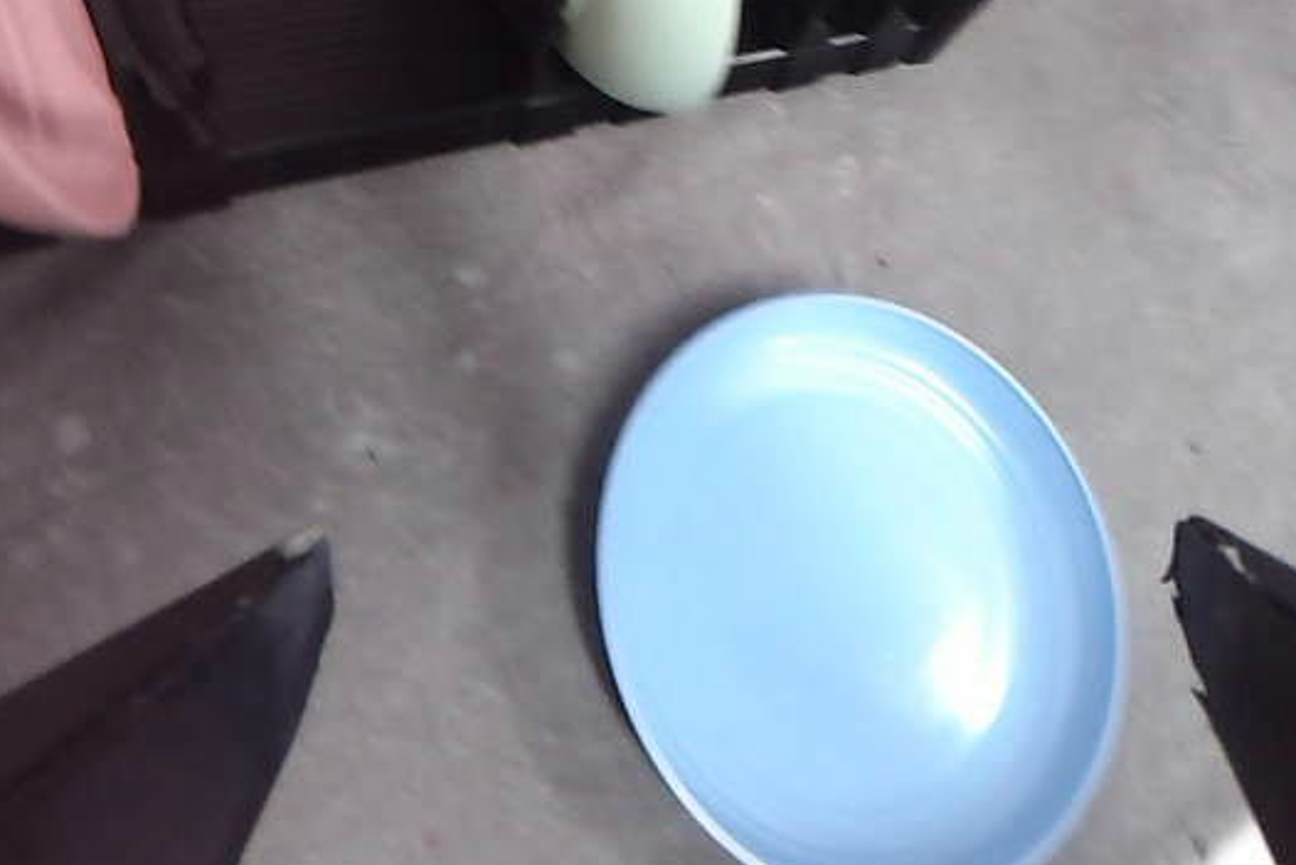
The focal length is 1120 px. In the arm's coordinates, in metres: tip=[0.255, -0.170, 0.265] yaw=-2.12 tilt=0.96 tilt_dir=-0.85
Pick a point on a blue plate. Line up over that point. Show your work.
Blue plate: pixel (861, 587)
Going straight down, the gripper lands at: (427, 803)
Offset right in the image ~ 0.136 m
Offset up in the image ~ 0.073 m
Image right, in the arm's axes = (cos(yaw), sin(yaw)) = (cos(-2.12), sin(-2.12)) = (-0.522, -0.853)
Image up, in the arm's axes = (-sin(yaw), cos(yaw)) = (0.853, -0.522)
Move = offset right * image right + offset up * image up = 0.136 * (-0.522, -0.853) + 0.073 * (0.853, -0.522) = (-0.009, -0.154) m
Goal = tip + move = (0.255, -0.170) + (-0.009, -0.154) = (0.246, -0.324) m
Distance to move = sqrt((-0.009)**2 + (-0.154)**2) = 0.154 m
Lined up to begin with (within 0.02 m)? 0.154 >= 0.02, so no
